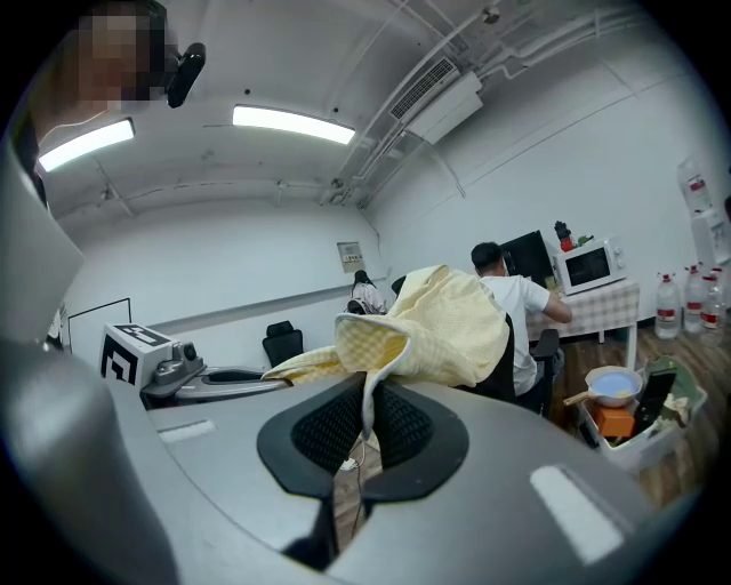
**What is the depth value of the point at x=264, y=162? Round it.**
193 cm

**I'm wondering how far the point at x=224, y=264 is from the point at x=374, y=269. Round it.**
242 cm

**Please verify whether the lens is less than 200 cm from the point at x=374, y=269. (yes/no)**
No

